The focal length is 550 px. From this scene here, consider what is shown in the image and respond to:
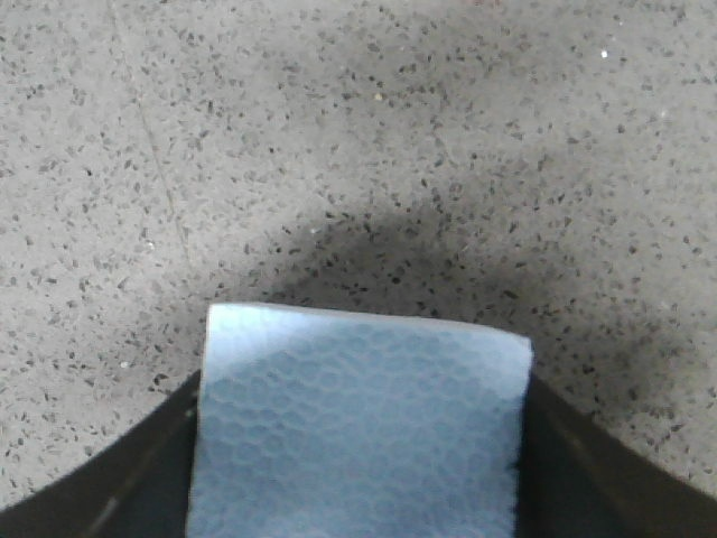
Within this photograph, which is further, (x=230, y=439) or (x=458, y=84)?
(x=458, y=84)

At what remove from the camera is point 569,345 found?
0.160 metres

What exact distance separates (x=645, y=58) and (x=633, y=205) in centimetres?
4.5

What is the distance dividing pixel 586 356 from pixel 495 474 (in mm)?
78

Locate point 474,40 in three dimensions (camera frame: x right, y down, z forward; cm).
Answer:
(3.6, -6.5, 16.8)

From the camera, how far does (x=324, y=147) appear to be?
0.544 ft

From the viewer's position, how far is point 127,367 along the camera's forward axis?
16.1 centimetres

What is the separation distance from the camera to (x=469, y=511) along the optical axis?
94 millimetres

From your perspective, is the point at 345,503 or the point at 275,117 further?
the point at 275,117

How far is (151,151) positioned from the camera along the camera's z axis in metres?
0.166

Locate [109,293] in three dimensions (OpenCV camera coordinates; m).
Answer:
(-0.072, 0.011, 0.163)

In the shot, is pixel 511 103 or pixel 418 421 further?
pixel 511 103

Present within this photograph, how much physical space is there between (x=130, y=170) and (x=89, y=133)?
1.7 centimetres

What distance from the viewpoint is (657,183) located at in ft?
0.538

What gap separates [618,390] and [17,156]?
0.189m

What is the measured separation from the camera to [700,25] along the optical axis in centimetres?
16.8

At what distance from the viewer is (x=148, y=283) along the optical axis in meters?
0.163

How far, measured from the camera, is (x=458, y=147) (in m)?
0.165

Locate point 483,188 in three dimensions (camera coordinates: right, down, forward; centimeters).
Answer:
(3.8, -2.0, 16.4)

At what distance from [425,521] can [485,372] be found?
0.027 metres
